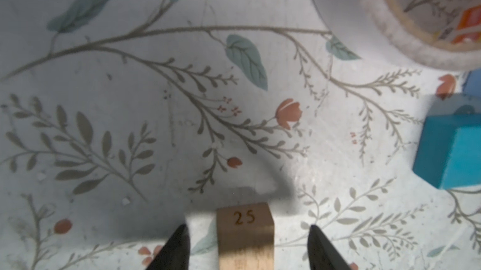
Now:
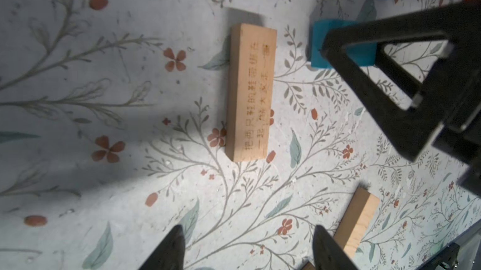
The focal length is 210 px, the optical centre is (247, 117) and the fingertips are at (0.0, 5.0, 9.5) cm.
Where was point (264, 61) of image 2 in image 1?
[256, 262]
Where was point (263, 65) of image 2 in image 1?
[256, 266]
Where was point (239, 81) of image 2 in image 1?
out of view
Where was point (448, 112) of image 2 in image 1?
out of view
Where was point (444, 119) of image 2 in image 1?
out of view
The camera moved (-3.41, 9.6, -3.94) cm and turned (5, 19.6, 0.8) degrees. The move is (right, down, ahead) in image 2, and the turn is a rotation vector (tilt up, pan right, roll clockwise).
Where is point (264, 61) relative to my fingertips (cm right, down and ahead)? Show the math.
Same point in image 1: (256, 262)
Lens distortion: small
Without the rotation = (256, 262) rotated by (-5, -19.6, -0.8) degrees = (183, 299)
Shift in y = 299 - 61 = 238 px
Pixels from centre = 299 - 117 = 182 px
Depth = (focal length × move down - pixels from centre × move ahead) / shift = (210 × 9.6 - 182 × (-3.94)) / 238 = (2016 - (-717.08)) / 238 = 2733.08 / 238 = 11.5 cm
Right of the camera ≈ 0.9 cm
Down from the camera ≈ -2.9 cm
From the fingertips = (right, down, depth) - fingertips = (0.9, -2.9, 11.5) - (0.0, 5.0, 9.5) = (0.9, -7.9, 2.0) cm
Between the fingers? no
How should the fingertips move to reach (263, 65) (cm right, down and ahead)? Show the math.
Same point in image 1: (256, 266)
Lens distortion: small
Without the rotation = (256, 266) rotated by (-5, -19.6, -0.8) degrees = (183, 304)
Shift in y = 304 - 65 = 239 px
Pixels from centre = 304 - 117 = 187 px
Depth = (focal length × move down - pixels from centre × move ahead) / shift = (210 × 9.6 - 187 × (-3.94)) / 239 = (2016 - (-736.78)) / 239 = 2752.78 / 239 = 11.5 cm
Right of the camera = (x - centre x) × depth / focal length = (263 - 247) × 11.5 / 210 = 0.9 cm
Down from the camera = (y - centre y) × depth / focal length = (65 - 117) × 11.5 / 210 = -2.8 cm
From the fingertips = (right, down, depth) - fingertips = (0.9, -2.8, 11.5) - (0.0, 5.0, 9.5) = (0.9, -7.8, 2.0) cm
Between the fingers? no
